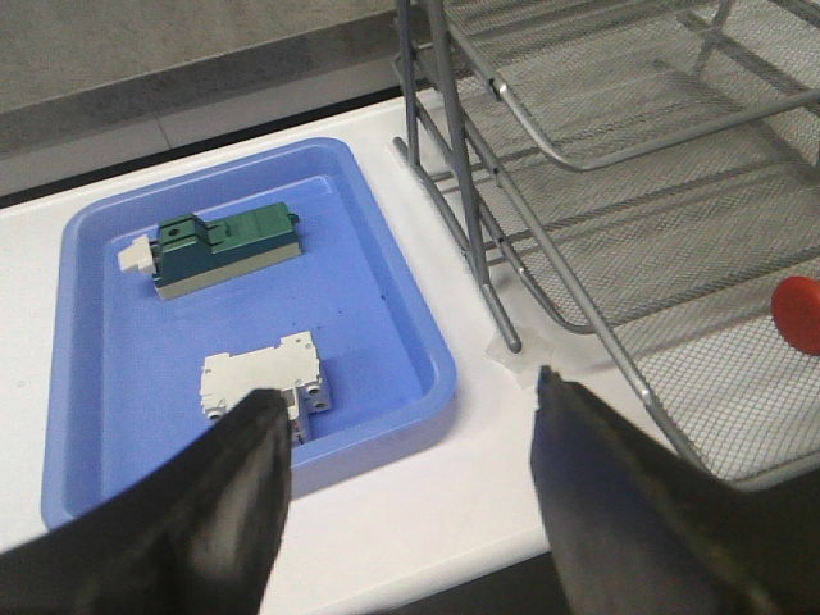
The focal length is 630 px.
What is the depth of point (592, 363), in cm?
43.4
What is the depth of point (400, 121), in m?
0.67
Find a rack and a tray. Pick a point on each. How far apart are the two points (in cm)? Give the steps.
Rack: pixel (645, 214), depth ≈ 48.3 cm
Tray: pixel (132, 349), depth ≈ 48.7 cm
Gap across the image ≈ 40.7 cm
Depth gap = 48.7 - 48.3 = 0.4 cm
Total distance = √(gap across the image² + depth gap²) = √(40.7² + 0.4²) = 40.7 cm
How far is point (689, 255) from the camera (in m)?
0.45
